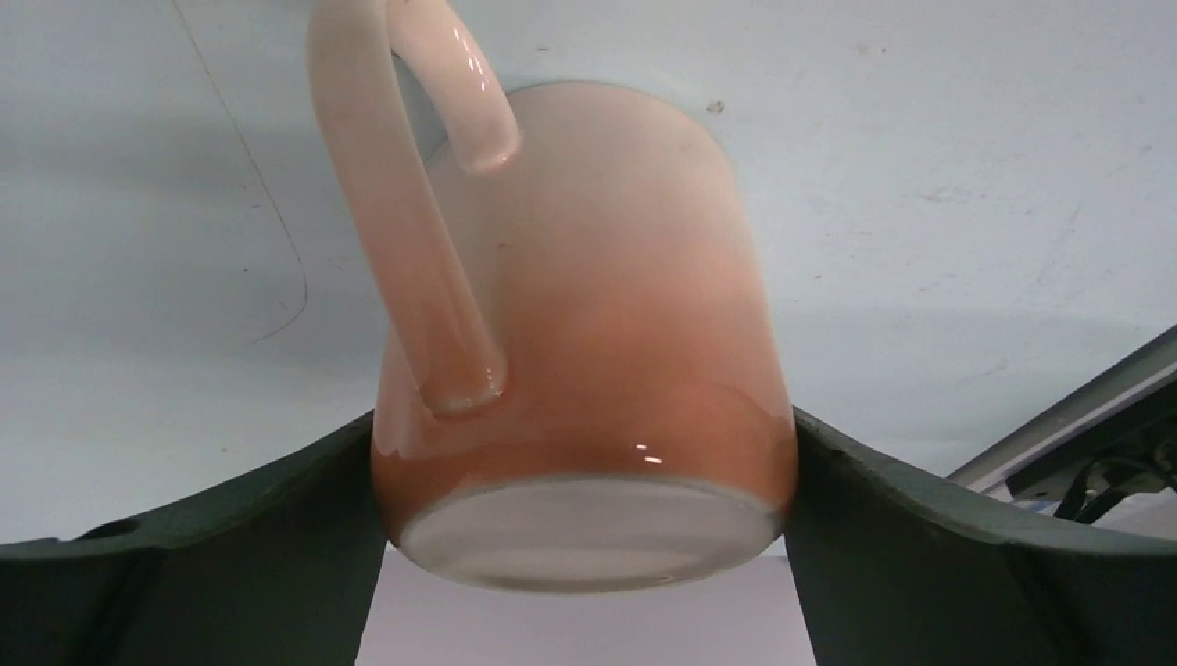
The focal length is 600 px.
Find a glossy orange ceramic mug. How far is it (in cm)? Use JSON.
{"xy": [586, 437], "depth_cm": 8.8}
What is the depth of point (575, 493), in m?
0.089
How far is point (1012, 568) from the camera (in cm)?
6.0
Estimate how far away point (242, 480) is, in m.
0.093
